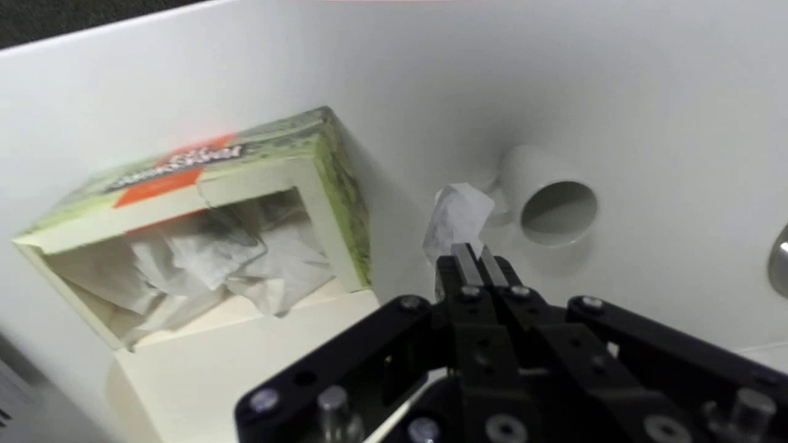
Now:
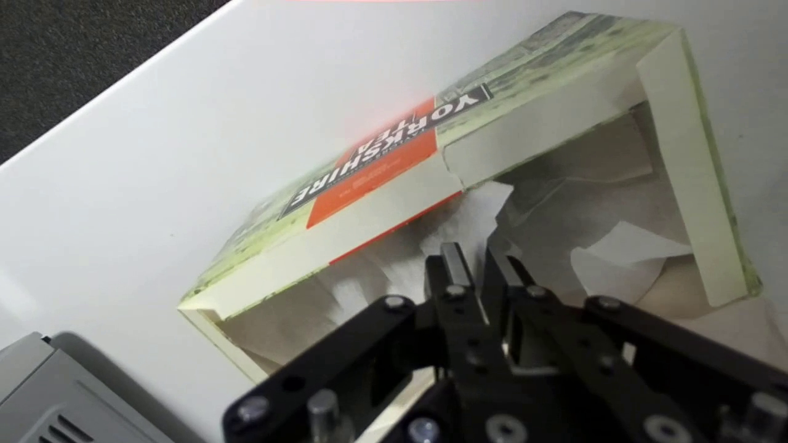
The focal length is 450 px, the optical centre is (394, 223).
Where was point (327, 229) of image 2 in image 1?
[125, 212]
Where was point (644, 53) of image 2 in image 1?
[300, 163]
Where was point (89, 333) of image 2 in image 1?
out of view
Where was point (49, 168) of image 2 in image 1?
out of view
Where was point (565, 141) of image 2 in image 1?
[262, 194]
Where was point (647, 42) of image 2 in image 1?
[303, 157]
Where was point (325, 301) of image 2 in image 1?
[130, 254]
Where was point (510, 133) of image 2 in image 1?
[235, 184]
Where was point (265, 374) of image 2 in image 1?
[73, 295]
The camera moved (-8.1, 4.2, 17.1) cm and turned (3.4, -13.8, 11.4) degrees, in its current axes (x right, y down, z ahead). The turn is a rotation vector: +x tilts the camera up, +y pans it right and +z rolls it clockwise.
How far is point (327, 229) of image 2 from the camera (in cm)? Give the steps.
In image 1: (125, 212)
Lens distortion: small
Corrected for the turn = (125, 212) rotated by (-3.4, 13.8, -11.4) degrees = (260, 276)
Disparity in x = 260 - 327 = -67 px
Pixels from centre = 260 - 394 = -134 px
Depth = (focal length · move right - pixels from centre · move ahead) / disparity = (450 · (-8.1) - (-134) · 17.1) / (-67) = (-3645 - (-2291.4)) / (-67) = -1353.6 / (-67) = 20.2 cm
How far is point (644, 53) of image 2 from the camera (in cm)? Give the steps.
In image 1: (300, 163)
Lens distortion: small
Corrected for the turn = (300, 163) rotated by (-3.4, 13.8, -11.4) degrees = (402, 200)
Disparity in x = 402 - 644 = -242 px
Pixels from centre = 402 - 394 = 8 px
Depth = (focal length · move right - pixels from centre · move ahead) / disparity = (450 · (-8.1) - 8 · 17.1) / (-242) = (-3645 - 136.8) / (-242) = -3781.8 / (-242) = 15.6 cm
